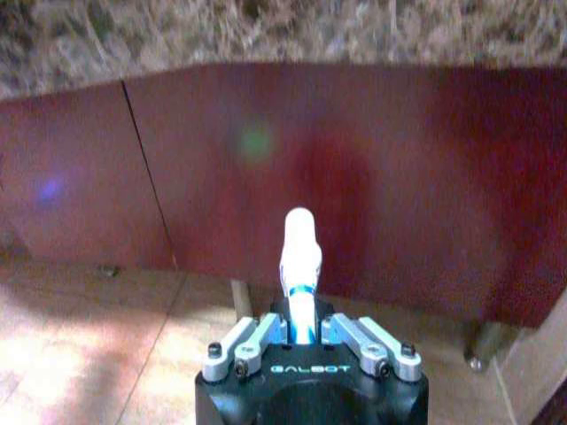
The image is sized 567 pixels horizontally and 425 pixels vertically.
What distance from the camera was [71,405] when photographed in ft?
2.238

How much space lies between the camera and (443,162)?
435mm

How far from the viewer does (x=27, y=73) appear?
13.05 inches

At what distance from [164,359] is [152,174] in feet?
1.297

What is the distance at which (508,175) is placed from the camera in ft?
1.395

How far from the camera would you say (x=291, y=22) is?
34.1 centimetres

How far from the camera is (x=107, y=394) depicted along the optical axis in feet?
2.273

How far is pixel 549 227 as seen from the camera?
45.1cm

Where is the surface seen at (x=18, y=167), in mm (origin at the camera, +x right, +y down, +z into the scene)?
(-567, -80, 606)

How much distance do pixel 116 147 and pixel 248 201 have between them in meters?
0.257

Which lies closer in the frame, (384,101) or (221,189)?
(384,101)

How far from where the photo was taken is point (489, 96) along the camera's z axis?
1.249 feet

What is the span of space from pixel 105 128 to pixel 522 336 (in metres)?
0.896

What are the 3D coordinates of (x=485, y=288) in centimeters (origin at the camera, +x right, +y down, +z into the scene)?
(37.0, 9.7, 52.9)

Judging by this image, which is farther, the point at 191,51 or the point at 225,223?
the point at 225,223

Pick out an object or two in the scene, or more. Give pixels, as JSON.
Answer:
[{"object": "white tube", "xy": [299, 258]}]

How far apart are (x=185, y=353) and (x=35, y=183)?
0.447m

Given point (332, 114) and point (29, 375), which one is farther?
point (29, 375)
